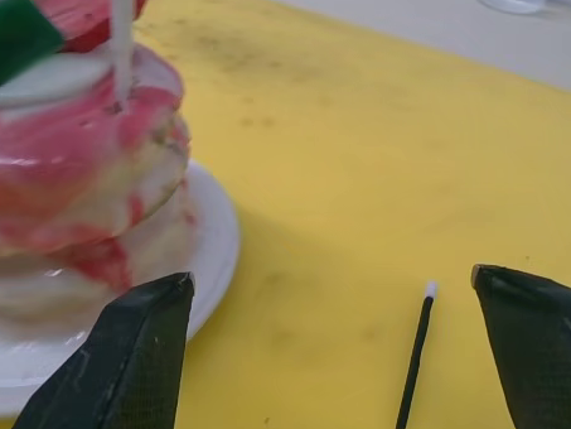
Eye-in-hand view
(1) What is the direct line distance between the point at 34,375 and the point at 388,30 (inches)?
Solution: Close to 15 in.
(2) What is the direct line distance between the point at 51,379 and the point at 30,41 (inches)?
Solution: Close to 3 in.
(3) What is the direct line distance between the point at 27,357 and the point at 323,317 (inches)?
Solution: Close to 4 in.
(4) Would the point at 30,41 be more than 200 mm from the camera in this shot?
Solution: No.
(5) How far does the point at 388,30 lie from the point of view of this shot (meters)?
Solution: I'd say 0.41 m.
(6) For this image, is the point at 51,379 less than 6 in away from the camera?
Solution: Yes.
